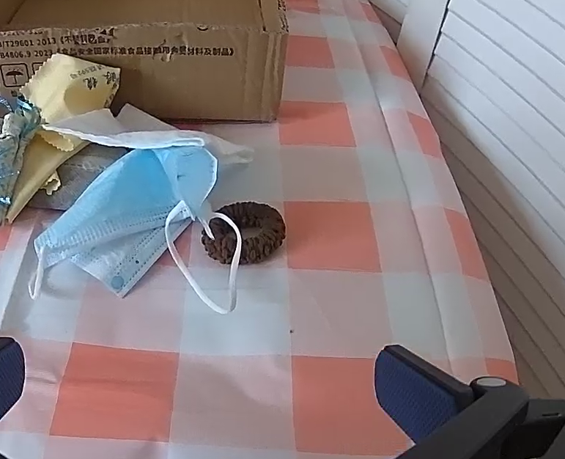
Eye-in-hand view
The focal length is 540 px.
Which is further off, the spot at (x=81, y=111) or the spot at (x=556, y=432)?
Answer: spot at (x=81, y=111)
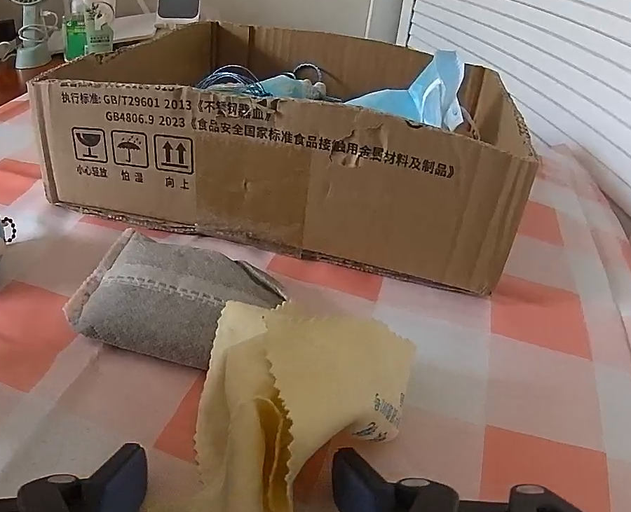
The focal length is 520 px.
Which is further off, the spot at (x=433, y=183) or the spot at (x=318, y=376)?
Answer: spot at (x=433, y=183)
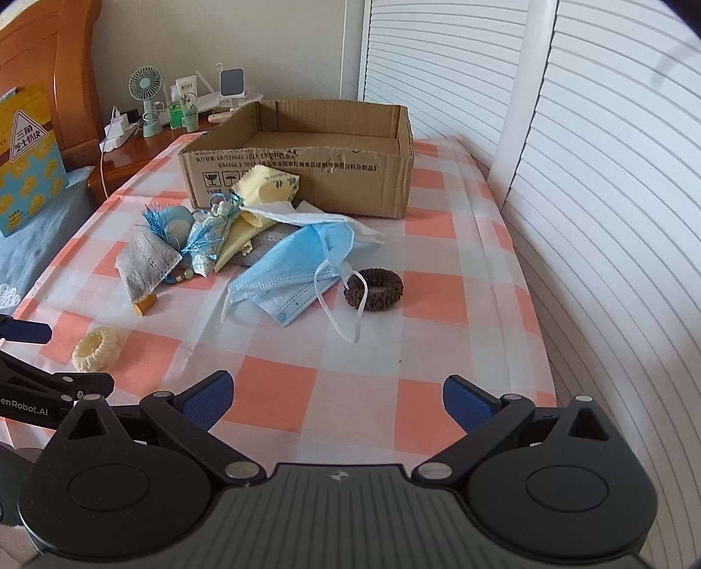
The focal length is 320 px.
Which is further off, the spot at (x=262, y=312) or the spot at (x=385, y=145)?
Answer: spot at (x=385, y=145)
